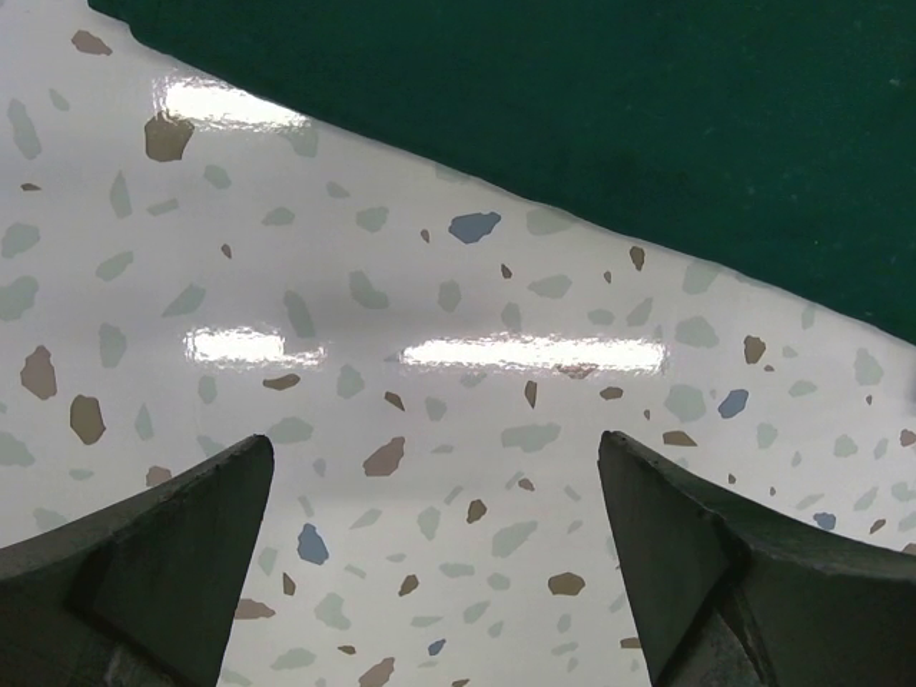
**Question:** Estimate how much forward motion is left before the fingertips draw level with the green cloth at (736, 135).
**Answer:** 4.7 inches

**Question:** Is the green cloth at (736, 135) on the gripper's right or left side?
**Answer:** Right

